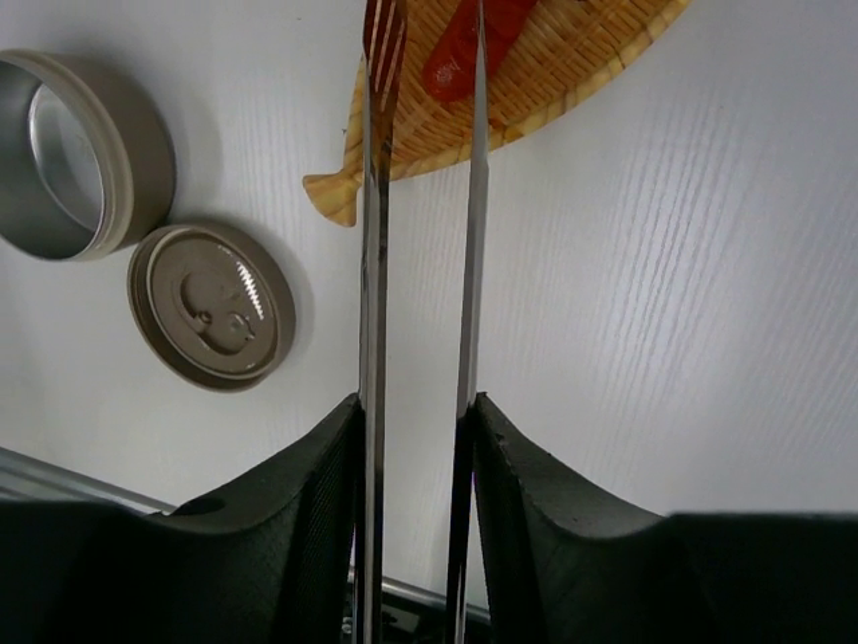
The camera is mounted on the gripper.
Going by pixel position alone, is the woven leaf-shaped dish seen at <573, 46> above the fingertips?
yep

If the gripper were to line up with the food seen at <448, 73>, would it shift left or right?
right

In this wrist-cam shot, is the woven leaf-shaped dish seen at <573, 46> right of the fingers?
yep

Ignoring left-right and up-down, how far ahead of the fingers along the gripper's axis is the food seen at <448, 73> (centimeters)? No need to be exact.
15

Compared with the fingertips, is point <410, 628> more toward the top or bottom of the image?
bottom

